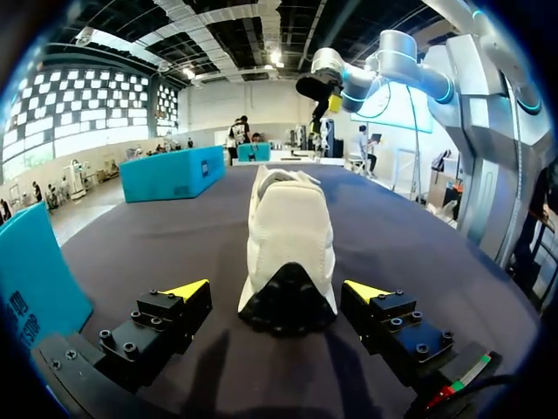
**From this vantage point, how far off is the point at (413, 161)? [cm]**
259.9

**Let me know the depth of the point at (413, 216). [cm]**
35.9

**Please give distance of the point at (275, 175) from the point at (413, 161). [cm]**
362.4

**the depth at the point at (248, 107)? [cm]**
598.5

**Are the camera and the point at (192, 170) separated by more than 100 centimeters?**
nope

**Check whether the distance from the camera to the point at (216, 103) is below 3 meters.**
nope

